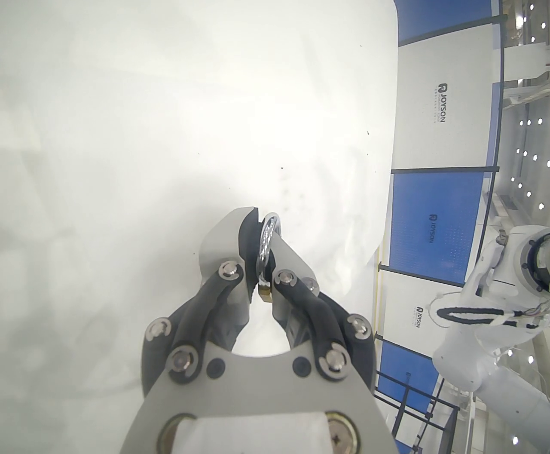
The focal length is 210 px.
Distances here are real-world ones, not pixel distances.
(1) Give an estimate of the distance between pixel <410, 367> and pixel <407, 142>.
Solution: 12.5 feet
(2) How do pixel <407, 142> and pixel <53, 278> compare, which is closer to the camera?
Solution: pixel <53, 278>
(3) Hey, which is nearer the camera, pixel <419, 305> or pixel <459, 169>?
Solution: pixel <459, 169>
